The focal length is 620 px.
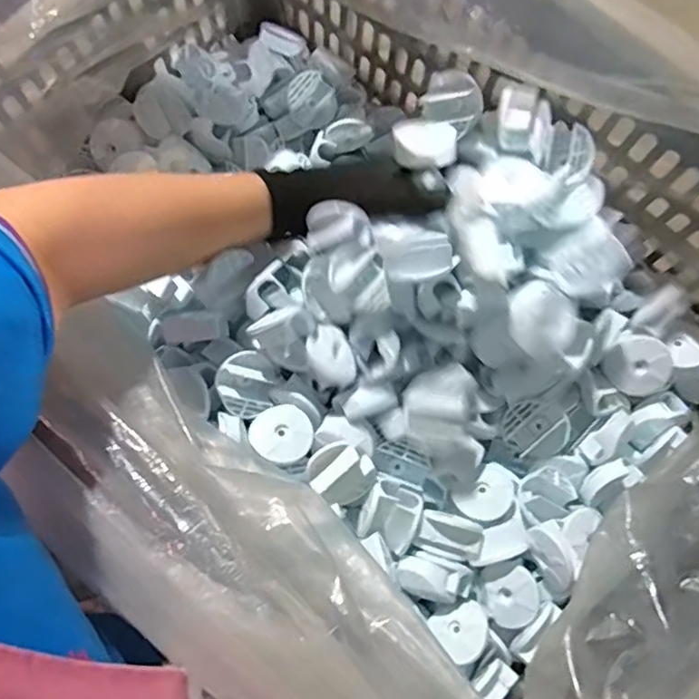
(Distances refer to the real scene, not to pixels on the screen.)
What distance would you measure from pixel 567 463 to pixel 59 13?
0.506 metres

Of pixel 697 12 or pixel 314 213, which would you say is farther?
pixel 697 12

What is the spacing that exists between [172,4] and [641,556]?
57.0 cm

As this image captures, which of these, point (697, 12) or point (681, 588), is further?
point (697, 12)

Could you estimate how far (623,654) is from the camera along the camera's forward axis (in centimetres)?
32.6

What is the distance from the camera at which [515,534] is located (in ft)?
1.487

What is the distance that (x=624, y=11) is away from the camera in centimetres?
41.0

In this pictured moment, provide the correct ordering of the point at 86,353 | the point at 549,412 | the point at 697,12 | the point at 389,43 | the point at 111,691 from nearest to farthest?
1. the point at 111,691
2. the point at 86,353
3. the point at 549,412
4. the point at 389,43
5. the point at 697,12

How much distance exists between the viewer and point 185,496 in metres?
0.343

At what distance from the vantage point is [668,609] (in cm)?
33.5

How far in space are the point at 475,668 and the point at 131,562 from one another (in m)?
0.268

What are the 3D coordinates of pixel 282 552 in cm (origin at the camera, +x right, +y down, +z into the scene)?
(-3.8, 11.4, 33.7)

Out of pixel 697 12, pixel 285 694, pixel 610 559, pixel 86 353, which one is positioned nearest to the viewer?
pixel 285 694

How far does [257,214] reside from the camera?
443 mm

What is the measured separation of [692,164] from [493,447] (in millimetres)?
256

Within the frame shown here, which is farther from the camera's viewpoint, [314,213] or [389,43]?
[389,43]

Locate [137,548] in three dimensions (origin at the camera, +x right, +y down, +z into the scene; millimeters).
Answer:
(-110, 104, 312)

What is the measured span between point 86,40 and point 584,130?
0.395 m

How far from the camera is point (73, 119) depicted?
1.708ft

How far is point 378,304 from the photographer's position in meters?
0.441

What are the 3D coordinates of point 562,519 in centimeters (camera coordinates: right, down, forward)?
(15.9, 12.9, 46.1)

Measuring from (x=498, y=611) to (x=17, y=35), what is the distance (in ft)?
1.761

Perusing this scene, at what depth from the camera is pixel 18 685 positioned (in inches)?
7.18
